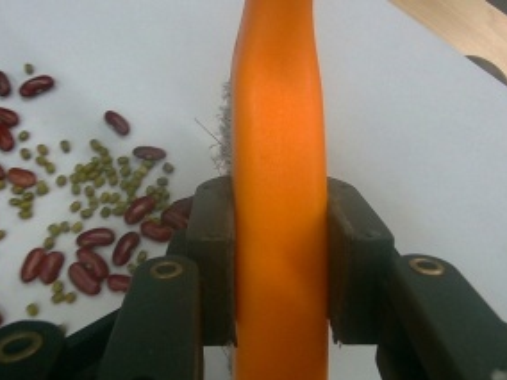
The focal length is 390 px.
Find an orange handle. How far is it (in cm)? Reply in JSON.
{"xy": [277, 102], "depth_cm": 7.3}
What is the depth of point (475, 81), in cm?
25.8
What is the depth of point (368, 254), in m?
0.07
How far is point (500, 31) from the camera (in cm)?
30.0
